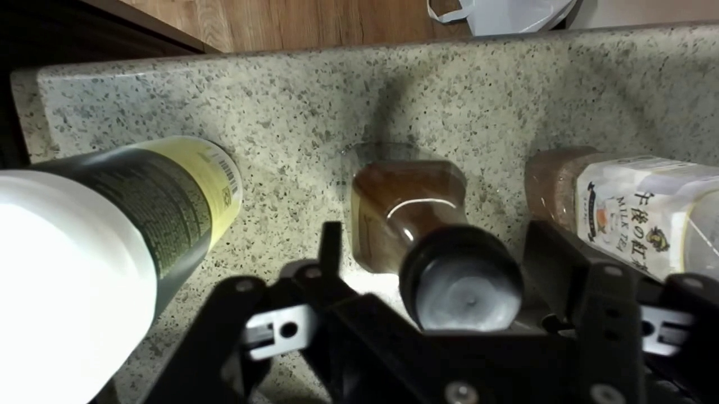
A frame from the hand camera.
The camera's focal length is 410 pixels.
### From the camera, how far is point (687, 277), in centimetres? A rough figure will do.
12

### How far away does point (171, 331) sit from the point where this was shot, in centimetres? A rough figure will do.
35

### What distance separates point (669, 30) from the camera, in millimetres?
341

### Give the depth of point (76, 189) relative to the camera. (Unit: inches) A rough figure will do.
6

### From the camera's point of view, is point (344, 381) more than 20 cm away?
no

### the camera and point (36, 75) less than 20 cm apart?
no

